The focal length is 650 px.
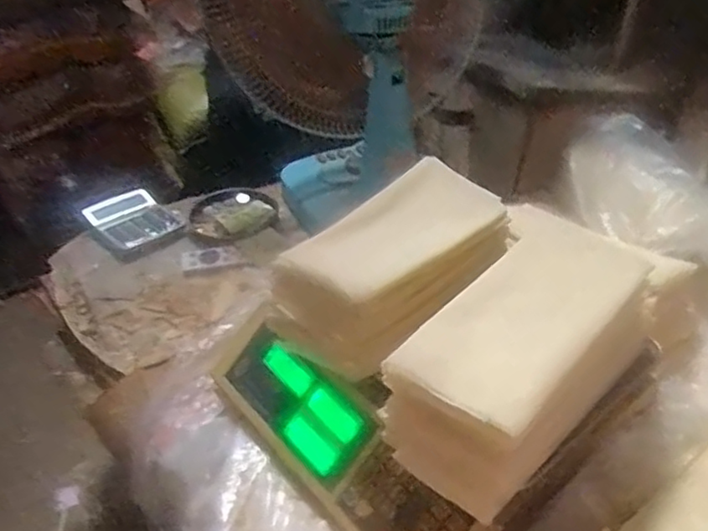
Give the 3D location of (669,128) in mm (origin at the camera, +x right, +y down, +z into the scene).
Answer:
(495, -215, 991)

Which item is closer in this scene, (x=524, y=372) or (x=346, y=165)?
(x=524, y=372)

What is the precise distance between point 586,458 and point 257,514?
0.298 metres

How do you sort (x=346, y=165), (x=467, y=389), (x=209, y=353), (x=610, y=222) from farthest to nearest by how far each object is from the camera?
(x=346, y=165) → (x=610, y=222) → (x=209, y=353) → (x=467, y=389)

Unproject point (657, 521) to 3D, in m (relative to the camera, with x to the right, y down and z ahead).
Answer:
(0.258, 0.217, 0.536)

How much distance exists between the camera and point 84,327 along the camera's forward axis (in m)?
0.875

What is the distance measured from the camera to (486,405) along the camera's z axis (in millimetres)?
436

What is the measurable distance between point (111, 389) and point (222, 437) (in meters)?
0.195

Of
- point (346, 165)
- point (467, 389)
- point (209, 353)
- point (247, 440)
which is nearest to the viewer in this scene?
point (467, 389)

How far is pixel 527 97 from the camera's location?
38.98 inches

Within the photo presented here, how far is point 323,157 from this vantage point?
111.7cm

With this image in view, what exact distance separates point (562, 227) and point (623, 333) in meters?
0.144

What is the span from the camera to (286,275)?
583 mm

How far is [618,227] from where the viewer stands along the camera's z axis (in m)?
0.830

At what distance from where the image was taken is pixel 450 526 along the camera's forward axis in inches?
20.59

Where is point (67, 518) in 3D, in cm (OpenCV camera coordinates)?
(-49.9, 44.1, 115.6)

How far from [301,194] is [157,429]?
17.45 inches

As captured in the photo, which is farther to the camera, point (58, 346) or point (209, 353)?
point (58, 346)

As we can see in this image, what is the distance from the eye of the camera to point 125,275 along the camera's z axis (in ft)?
3.065

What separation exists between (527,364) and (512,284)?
0.312 ft

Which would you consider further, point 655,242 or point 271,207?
point 271,207

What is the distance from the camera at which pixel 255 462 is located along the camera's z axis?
632 millimetres

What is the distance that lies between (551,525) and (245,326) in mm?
371
